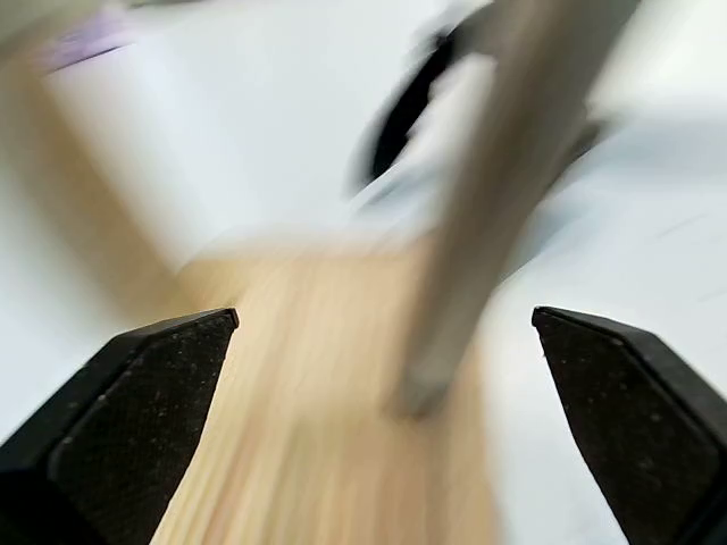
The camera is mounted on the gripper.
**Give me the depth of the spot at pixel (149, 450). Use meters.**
Approx. 0.064 meters

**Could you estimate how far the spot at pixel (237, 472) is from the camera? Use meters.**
Approx. 0.120 meters

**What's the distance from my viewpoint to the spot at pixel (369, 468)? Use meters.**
Approx. 0.118 meters

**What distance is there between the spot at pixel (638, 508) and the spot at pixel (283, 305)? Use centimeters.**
Approx. 14.6 centimeters

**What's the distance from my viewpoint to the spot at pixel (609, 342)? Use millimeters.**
Approx. 67 millimeters

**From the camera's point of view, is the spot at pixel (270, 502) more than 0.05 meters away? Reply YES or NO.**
YES

